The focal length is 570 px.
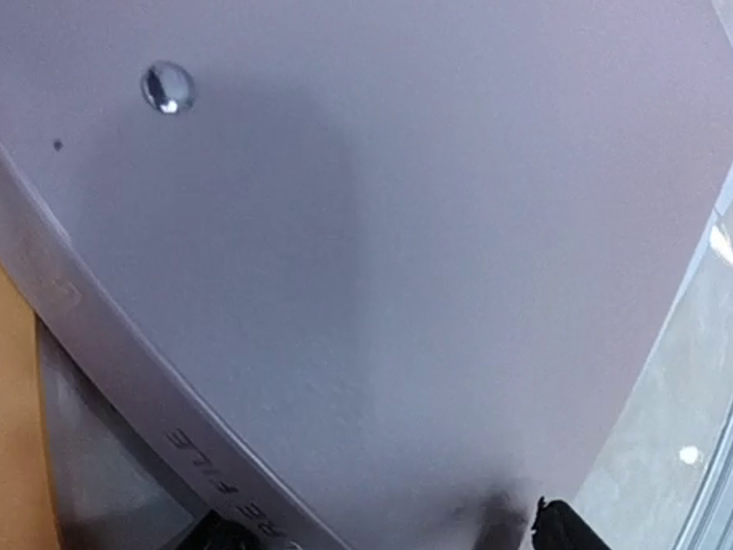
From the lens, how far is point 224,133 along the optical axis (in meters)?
0.070

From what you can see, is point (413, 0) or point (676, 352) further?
point (676, 352)

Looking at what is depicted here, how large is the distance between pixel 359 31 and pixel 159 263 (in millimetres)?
47

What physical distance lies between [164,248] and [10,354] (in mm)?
34

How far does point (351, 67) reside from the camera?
81 millimetres

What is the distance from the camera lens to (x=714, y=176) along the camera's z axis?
0.155 metres

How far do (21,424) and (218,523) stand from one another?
0.119 feet

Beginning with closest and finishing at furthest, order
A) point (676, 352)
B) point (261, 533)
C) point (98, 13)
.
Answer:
point (98, 13) < point (261, 533) < point (676, 352)

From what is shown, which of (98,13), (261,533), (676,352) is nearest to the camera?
(98,13)

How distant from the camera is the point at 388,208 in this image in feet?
0.274

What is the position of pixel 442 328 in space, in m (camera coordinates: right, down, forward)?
(0.012, 0.008, 0.088)

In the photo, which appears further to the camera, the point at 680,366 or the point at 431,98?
the point at 680,366

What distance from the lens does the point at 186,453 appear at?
77 millimetres

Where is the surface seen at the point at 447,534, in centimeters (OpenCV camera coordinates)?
(1.3, 4.3, 8.7)

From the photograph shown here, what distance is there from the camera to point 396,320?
83 millimetres

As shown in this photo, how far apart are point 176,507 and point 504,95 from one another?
9.8cm

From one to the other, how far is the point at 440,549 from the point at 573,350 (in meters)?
0.047

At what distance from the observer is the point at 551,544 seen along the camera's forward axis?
0.080 m

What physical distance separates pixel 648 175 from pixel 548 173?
43mm

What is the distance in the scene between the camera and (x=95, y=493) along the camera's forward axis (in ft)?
0.287

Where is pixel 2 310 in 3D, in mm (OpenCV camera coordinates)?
(-54, 6, 73)

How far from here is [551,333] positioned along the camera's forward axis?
0.337 ft

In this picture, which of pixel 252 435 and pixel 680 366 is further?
pixel 680 366
